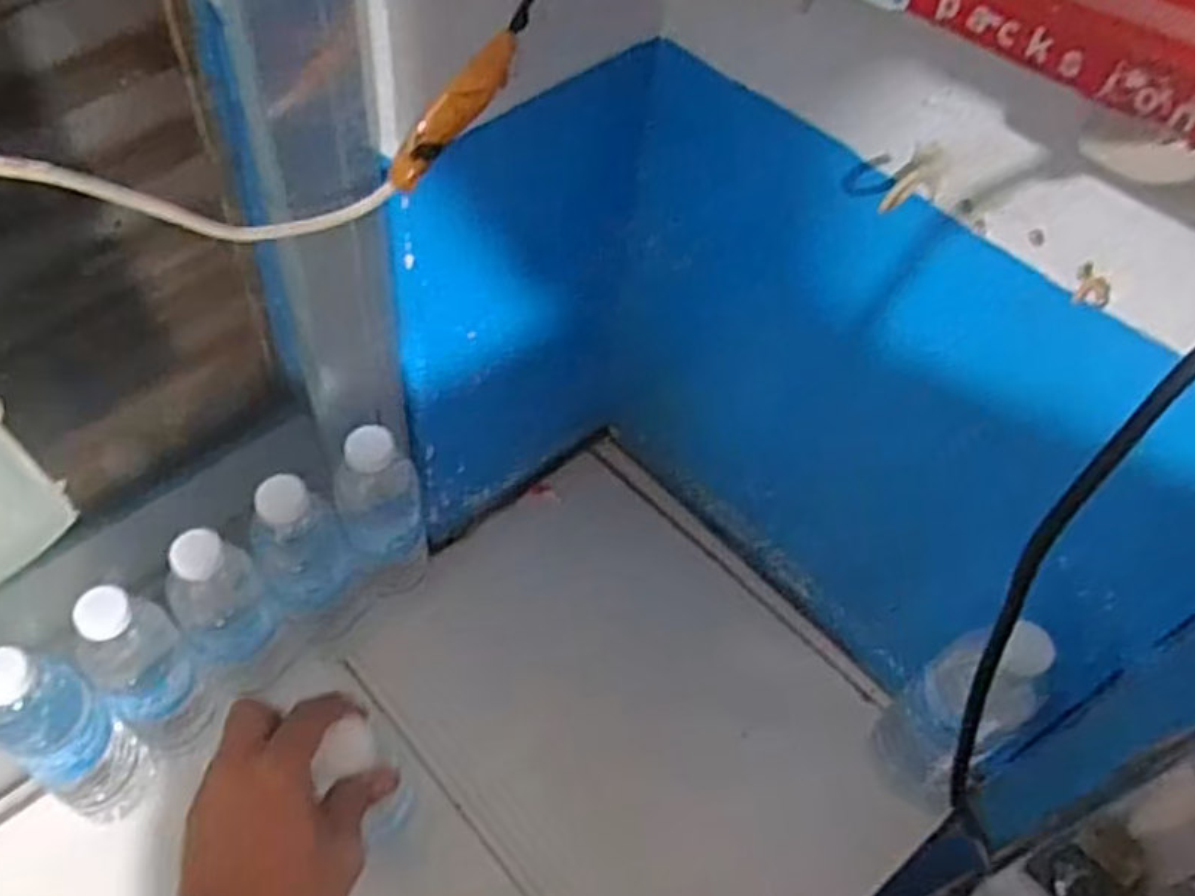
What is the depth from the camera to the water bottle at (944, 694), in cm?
63.6
